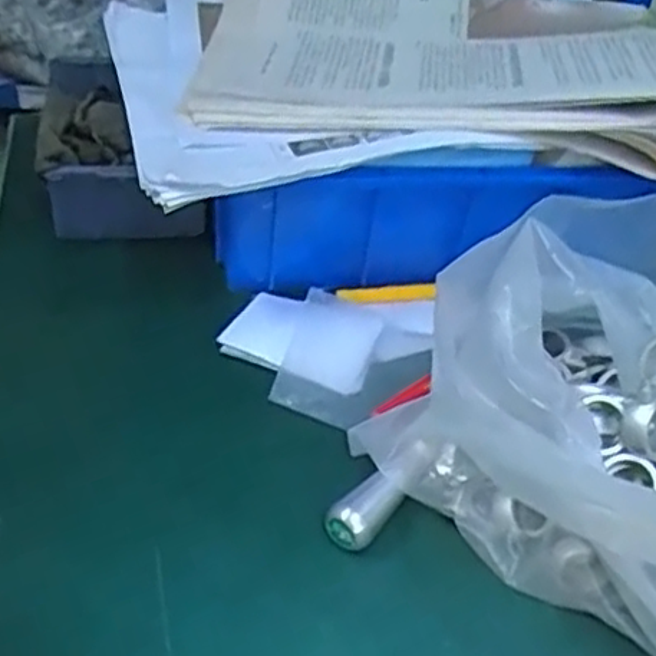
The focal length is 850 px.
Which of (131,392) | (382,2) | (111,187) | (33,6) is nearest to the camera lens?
(131,392)

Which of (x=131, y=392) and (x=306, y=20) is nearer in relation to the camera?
(x=131, y=392)

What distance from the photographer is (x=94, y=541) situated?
36.7 centimetres

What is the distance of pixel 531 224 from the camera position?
14.54 inches

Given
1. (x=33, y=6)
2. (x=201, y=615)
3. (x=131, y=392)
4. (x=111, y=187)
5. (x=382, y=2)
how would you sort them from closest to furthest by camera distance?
(x=201, y=615) → (x=131, y=392) → (x=111, y=187) → (x=382, y=2) → (x=33, y=6)

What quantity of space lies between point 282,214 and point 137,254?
0.397 ft

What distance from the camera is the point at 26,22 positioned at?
220.0cm

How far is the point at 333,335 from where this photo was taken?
451 mm

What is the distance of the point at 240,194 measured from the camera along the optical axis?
417 millimetres

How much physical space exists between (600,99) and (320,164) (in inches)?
5.89

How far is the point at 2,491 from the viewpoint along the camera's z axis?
1.229ft

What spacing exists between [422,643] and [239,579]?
0.264ft

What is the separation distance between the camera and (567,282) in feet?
1.177

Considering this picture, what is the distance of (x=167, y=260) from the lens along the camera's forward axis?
515mm

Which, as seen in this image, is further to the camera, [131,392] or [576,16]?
[576,16]

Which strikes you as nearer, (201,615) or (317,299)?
(201,615)

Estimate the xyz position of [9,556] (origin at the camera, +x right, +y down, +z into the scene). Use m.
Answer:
(-0.132, 0.095, 0.355)

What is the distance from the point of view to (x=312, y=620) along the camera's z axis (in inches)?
13.61

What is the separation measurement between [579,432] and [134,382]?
0.743 ft

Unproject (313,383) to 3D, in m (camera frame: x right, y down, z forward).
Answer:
(-0.007, 0.028, 0.432)

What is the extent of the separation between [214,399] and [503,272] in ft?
0.529

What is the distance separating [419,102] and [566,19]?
162 millimetres

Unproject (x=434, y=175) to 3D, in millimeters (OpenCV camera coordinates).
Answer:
(57, -82, 454)
